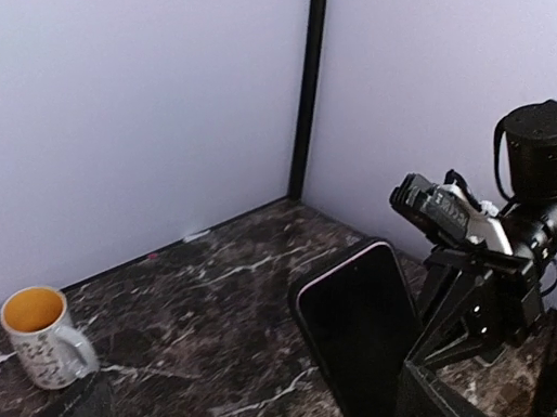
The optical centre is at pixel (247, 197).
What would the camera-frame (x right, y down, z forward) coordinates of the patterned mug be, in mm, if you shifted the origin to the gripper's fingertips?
(-233, 133, 288)
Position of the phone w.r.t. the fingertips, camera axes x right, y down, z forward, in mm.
(61, 14, 122)
